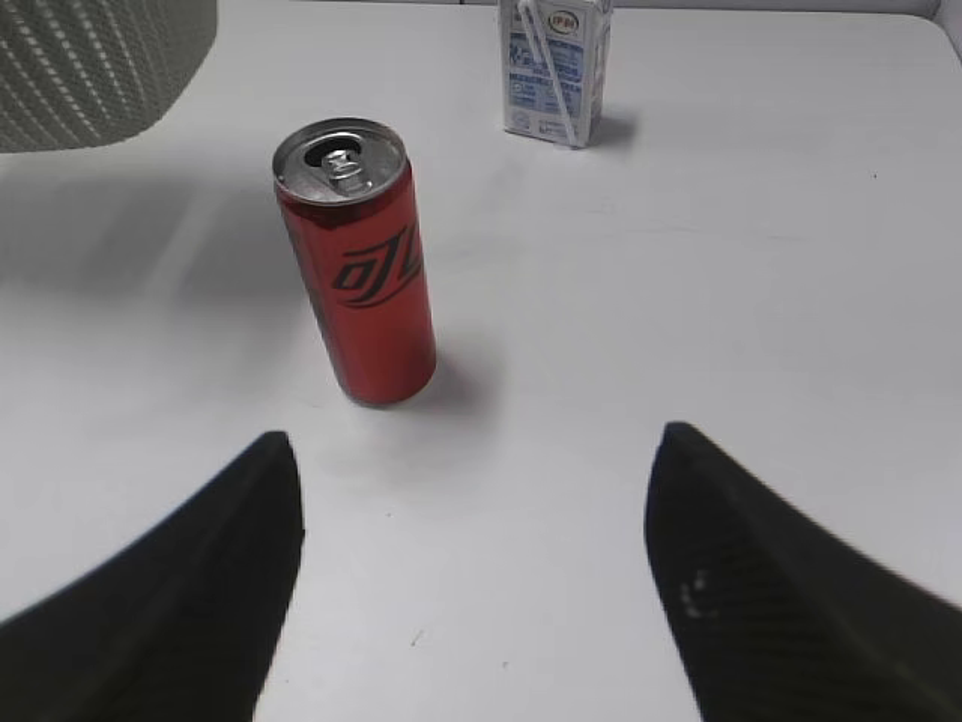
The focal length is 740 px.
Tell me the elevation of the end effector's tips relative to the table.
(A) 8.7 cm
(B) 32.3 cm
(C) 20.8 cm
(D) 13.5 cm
(C)
